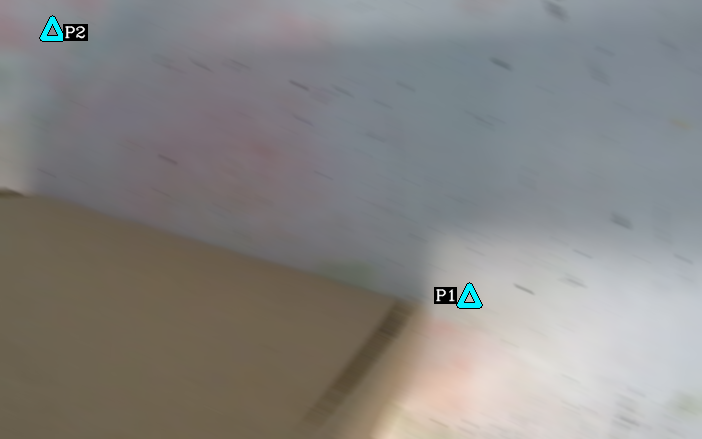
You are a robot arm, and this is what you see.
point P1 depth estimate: 0.241 meters
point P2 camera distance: 0.336 meters
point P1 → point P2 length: 0.342 meters
